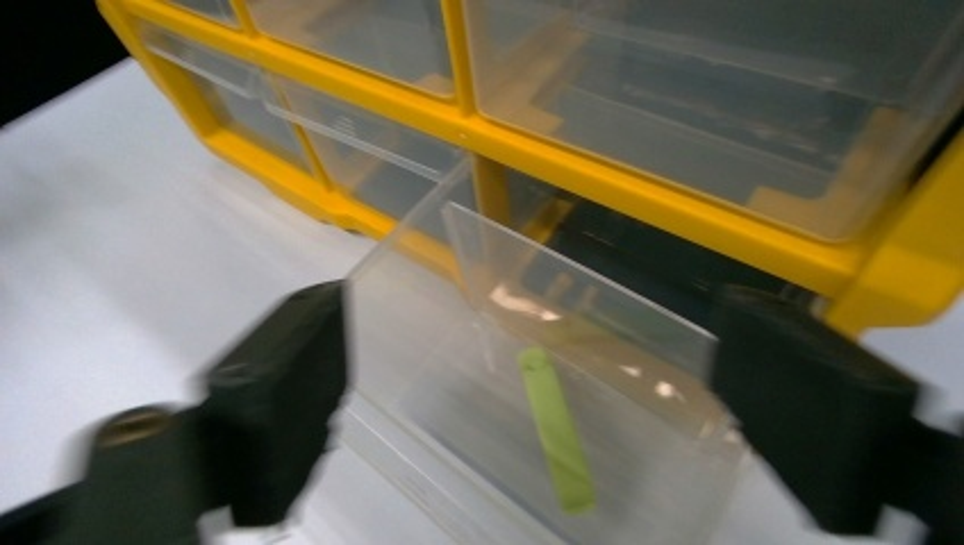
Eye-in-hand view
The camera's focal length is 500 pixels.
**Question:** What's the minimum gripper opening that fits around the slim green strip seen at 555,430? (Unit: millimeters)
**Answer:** roughly 15 millimeters

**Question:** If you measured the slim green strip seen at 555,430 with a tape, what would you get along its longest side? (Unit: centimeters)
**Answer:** Estimated 6.5 centimeters.

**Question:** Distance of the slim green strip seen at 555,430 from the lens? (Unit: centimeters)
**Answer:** I'd estimate 19.0 centimeters.

